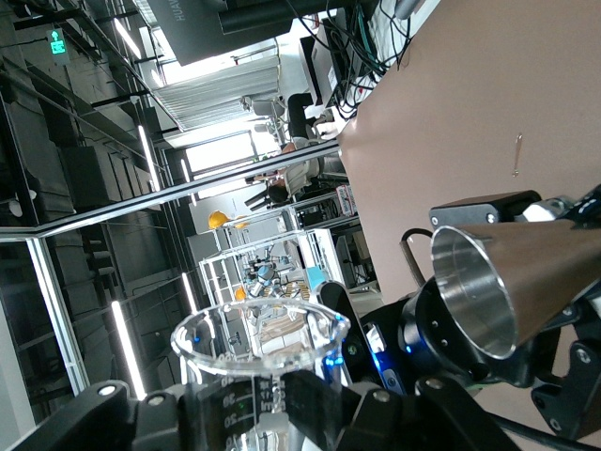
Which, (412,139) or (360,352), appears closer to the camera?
(360,352)

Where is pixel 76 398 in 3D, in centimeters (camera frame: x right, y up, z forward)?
(-5.9, -4.5, 9.4)

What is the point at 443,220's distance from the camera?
21.4cm

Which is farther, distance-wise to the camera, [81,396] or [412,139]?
[412,139]

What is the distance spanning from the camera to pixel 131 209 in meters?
1.32

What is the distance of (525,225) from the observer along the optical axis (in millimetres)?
131

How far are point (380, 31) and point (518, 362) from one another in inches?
30.10

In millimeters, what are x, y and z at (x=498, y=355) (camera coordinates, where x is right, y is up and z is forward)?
(67, -44, 123)

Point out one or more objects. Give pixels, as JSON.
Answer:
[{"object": "clear graduated beaker", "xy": [257, 349]}]

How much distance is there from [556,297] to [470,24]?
503 millimetres

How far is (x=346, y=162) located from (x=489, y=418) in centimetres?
127.8

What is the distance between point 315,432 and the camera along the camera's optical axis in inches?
3.55

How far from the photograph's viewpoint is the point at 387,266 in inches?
47.98

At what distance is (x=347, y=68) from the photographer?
37.73 inches

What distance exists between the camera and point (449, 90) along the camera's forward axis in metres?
0.59

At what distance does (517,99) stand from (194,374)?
503 millimetres

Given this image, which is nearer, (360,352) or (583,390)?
(583,390)

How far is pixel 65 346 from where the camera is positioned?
1.25 m
